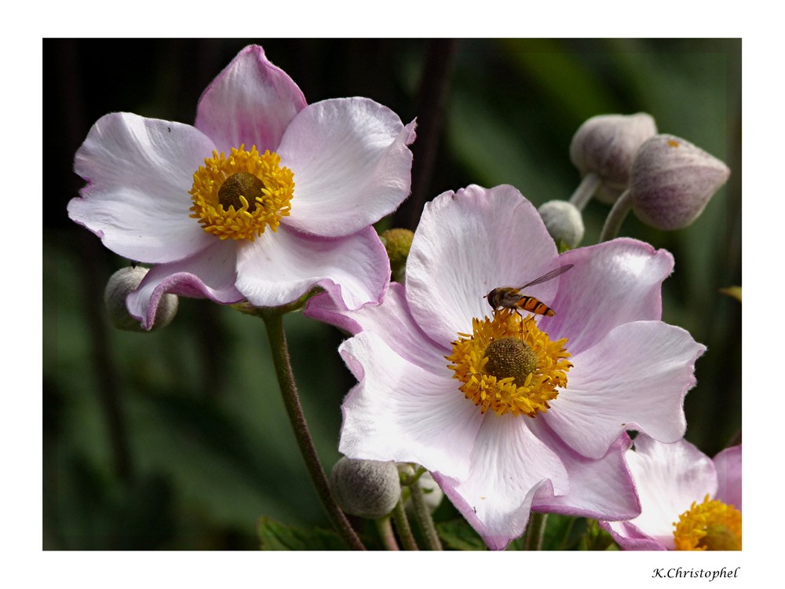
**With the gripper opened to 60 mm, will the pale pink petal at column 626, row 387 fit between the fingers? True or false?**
True.

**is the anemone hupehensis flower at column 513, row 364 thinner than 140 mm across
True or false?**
True.

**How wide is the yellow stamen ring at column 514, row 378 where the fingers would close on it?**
17 mm.

